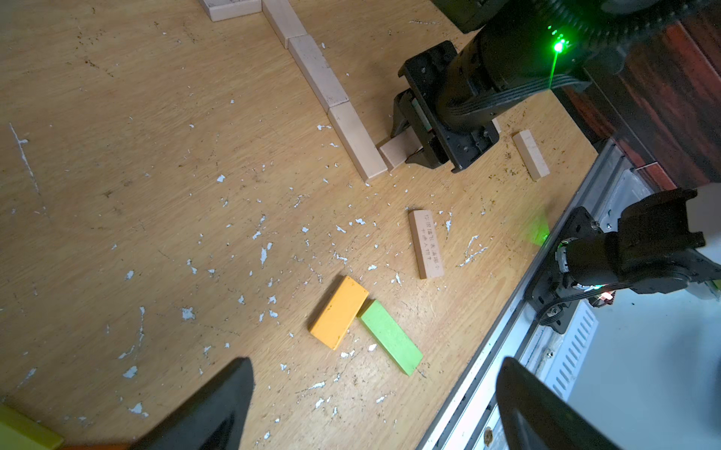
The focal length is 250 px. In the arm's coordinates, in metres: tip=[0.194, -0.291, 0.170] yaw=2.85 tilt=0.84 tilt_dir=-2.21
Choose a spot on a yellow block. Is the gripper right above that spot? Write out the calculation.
Yellow block: pixel (329, 329)
Going straight down, the gripper lands at: (310, 337)
Gap right in the image ≈ 0.016 m
Gap up in the image ≈ 0.007 m
Image right, in the arm's axes = (cos(yaw), sin(yaw)) = (cos(2.85), sin(2.85)) = (-0.958, 0.287)
Image up, in the arm's axes = (-sin(yaw), cos(yaw)) = (-0.287, -0.958)
Move = gap right · image right + gap up · image up = 0.016 · (-0.958, 0.287) + 0.007 · (-0.287, -0.958) = (-0.017, -0.002) m
Goal = tip + move = (0.194, -0.291) + (-0.017, -0.002) = (0.177, -0.293) m
Distance to move = √((-0.017)² + (-0.002)²) = 0.017 m
Lined up (within 0.02 m)? 0.017 < 0.02, so yes
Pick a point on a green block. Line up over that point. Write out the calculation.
Green block: pixel (376, 319)
Going straight down, the gripper lands at: (310, 337)
Gap right in the image ≈ 0.064 m
Gap up in the image ≈ 0.014 m
Image right, in the arm's axes = (cos(yaw), sin(yaw)) = (cos(2.85), sin(2.85)) = (-0.958, 0.287)
Image up, in the arm's axes = (-sin(yaw), cos(yaw)) = (-0.287, -0.958)
Move = gap right · image right + gap up · image up = 0.064 · (-0.958, 0.287) + 0.014 · (-0.287, -0.958) = (-0.065, 0.005) m
Goal = tip + move = (0.194, -0.291) + (-0.065, 0.005) = (0.129, -0.286) m
Distance to move = √((-0.065)² + 0.005²) = 0.065 m
Lined up before moving (within 0.02 m)? 0.065 ≥ 0.02, so no
